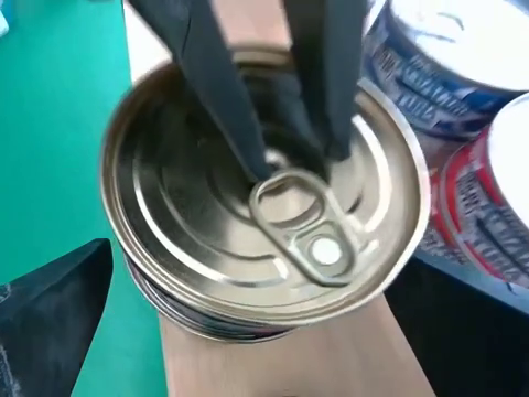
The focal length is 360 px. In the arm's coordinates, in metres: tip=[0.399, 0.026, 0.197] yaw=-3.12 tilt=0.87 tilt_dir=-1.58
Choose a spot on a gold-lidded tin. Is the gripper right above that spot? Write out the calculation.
Gold-lidded tin: at (200, 231)
Spot straight below the gripper: (254, 259)
Offset right in the image ≈ -0.017 m
Offset up in the image ≈ 0.001 m
Image right, in the arm's axes = (cos(yaw), sin(yaw)) = (cos(-3.12), sin(-3.12)) = (-1.000, -0.022)
Image up, in the arm's axes = (-sin(yaw), cos(yaw)) = (0.022, -1.000)
Move = offset right × image right + offset up × image up = -0.017 × (-1.000, -0.022) + 0.001 × (0.022, -1.000) = (0.017, -0.001) m
Target = tip + move = (0.399, 0.026) + (0.017, -0.001) = (0.416, 0.025) m
Distance to move = √(0.017² + (-0.001)²) = 0.017 m
Lined up (within 0.02 m)? 0.017 < 0.02, so yes
